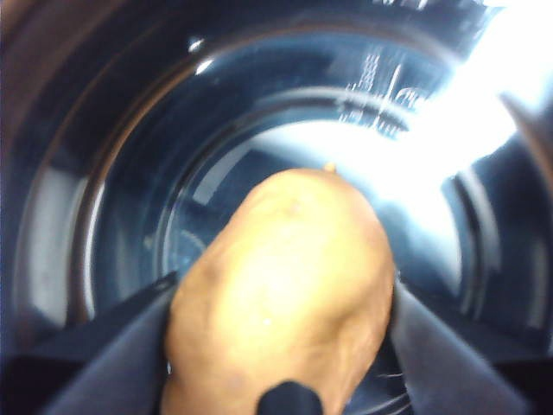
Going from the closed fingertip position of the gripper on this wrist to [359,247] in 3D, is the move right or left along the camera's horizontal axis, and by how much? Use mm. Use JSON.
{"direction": "right", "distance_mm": 21}

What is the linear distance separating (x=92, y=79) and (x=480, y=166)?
144 mm

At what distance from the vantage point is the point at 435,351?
0.107 meters

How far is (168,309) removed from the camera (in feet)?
0.371

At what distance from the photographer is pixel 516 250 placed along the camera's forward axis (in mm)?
134

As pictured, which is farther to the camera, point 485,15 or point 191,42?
point 191,42

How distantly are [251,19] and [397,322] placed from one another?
0.121m

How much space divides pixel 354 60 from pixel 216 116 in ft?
0.209

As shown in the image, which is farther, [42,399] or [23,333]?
[23,333]

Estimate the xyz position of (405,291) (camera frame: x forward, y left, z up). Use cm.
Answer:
(12.1, -3.8, -2.7)

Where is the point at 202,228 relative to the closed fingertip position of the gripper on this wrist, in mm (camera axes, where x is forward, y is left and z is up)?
(48, 38, 15)

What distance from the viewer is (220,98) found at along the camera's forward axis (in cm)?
17.0

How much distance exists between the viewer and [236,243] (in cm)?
10.6

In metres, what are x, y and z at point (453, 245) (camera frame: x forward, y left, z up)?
(0.155, -0.067, -0.016)

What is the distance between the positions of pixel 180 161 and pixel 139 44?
52 millimetres

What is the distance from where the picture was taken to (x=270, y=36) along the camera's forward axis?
156 millimetres

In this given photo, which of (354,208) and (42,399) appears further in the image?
(354,208)

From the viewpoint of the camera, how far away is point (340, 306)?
3.84 inches

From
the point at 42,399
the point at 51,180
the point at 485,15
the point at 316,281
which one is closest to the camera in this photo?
the point at 42,399

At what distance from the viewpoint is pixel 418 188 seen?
16.3 cm

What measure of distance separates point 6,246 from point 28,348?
61 mm

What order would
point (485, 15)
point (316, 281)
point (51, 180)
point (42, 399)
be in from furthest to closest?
1. point (51, 180)
2. point (485, 15)
3. point (316, 281)
4. point (42, 399)

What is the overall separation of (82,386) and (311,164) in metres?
0.125

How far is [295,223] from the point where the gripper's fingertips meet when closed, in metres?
0.036

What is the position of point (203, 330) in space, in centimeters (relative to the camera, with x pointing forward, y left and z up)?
(9.8, 2.0, -3.1)

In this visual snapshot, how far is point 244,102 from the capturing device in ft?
0.575

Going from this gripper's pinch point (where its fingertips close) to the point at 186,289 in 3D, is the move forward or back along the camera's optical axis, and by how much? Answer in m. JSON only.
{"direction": "back", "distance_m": 0.024}
